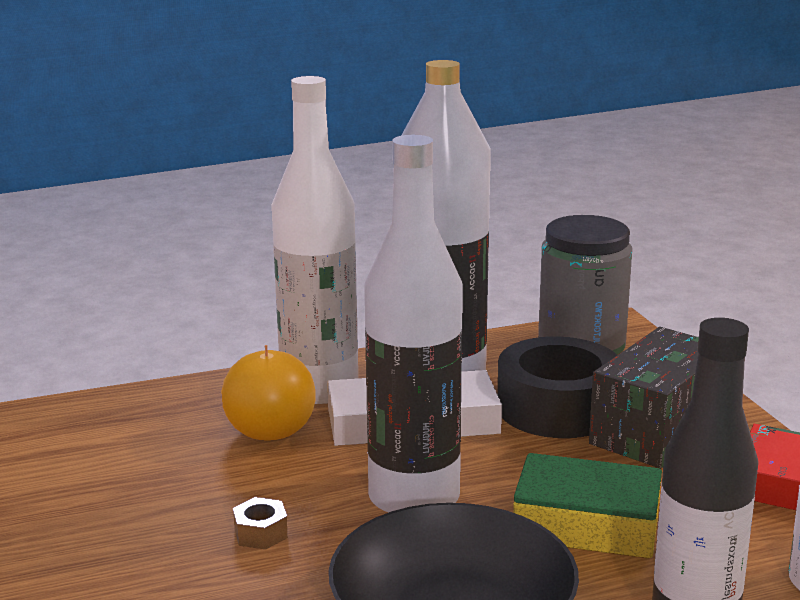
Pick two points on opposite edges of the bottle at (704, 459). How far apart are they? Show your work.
Actual span: about 5.9 cm
Endpoints: (664, 456), (757, 464)
Span in pixels = sqrt((757 - 664)^2 + (464 - 456)^2) = 93 px
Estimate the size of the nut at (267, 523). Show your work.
Actual span: about 4.0 cm
Endpoints: (234, 525), (286, 522)
Span in pixels = sqrt((286 - 234)^2 + (525 - 522)^2) = 52 px
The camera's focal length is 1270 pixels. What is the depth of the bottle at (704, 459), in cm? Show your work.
Distance from the camera = focal length * actual span / span in pixels = 1270 * 5.9 / 93 = 80.6 cm
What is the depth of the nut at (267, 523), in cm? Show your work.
Distance from the camera = focal length * actual span / span in pixels = 1270 * 4.0 / 52 = 97.7 cm
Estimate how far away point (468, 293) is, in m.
1.170
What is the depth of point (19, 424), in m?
1.164
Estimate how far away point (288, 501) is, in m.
1.039
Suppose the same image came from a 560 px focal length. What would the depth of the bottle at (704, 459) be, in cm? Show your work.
Distance from the camera = focal length * actual span / span in pixels = 560 * 5.9 / 93 = 35.5 cm
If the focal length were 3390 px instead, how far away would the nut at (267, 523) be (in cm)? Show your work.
Distance from the camera = focal length * actual span / span in pixels = 3390 * 4.0 / 52 = 260.8 cm
